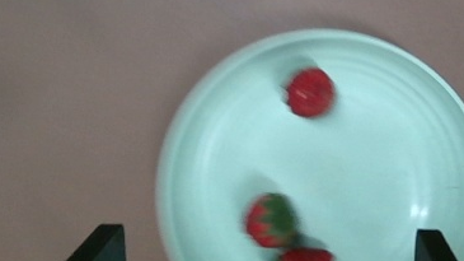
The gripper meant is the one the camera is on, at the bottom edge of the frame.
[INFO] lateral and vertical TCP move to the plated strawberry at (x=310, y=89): 1.6 cm right, then 3.9 cm up
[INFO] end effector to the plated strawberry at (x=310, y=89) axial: 13.1 cm
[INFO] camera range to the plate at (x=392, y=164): 31.0 cm
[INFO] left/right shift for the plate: 6.7 cm right
